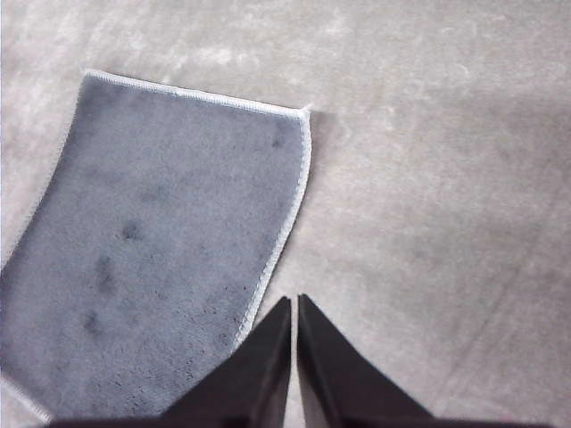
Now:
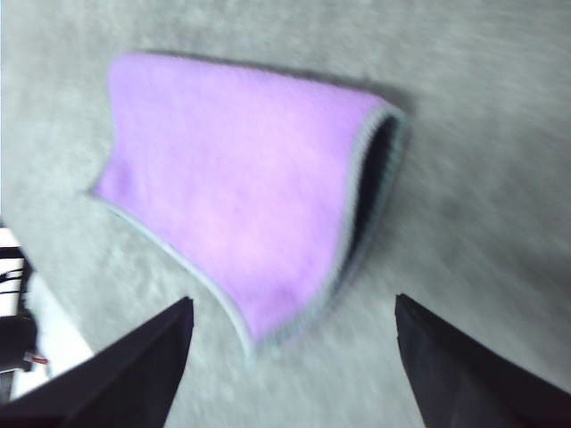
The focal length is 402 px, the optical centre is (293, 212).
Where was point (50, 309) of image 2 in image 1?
out of view
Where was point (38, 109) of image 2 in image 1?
out of view
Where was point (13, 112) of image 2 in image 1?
out of view
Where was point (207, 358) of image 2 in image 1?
out of view
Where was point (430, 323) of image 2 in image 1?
on the gripper
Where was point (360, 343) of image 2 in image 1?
out of view
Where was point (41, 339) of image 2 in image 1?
out of view
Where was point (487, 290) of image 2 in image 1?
out of view
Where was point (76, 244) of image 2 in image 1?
out of view
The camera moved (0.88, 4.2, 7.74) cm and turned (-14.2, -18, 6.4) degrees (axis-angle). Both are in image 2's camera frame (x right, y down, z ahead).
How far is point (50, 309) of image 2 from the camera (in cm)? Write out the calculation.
Match in image 1: out of view, so can't triangulate
Estimated depth ≈ 43.5 cm
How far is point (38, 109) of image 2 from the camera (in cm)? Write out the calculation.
Match in image 1: out of view, so can't triangulate
Estimated depth ≈ 48.2 cm
